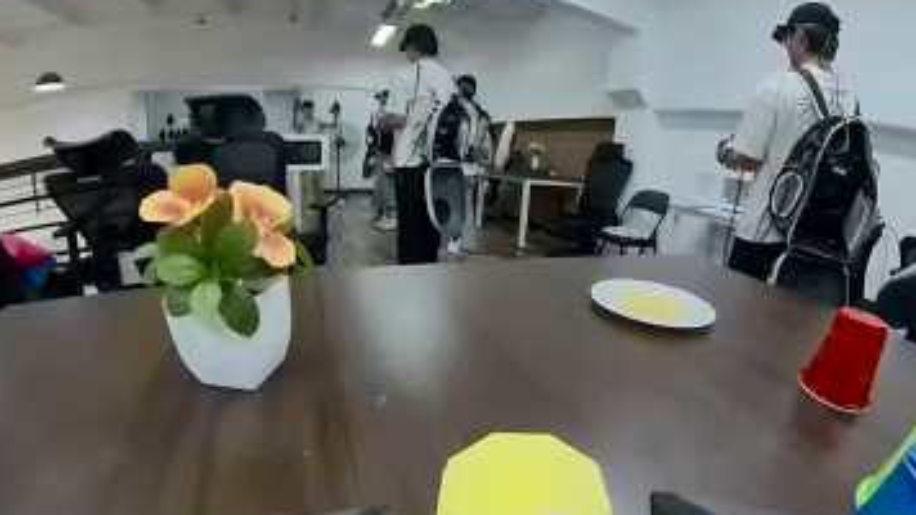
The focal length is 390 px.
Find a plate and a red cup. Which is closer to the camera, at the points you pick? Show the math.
Plate: at (639, 299), depth ≈ 47.8 cm
Red cup: at (837, 379), depth ≈ 28.2 cm
Depths: 28.2 < 47.8
Closer to the camera: red cup
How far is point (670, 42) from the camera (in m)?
2.572
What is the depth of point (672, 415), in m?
0.266
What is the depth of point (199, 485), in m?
0.160
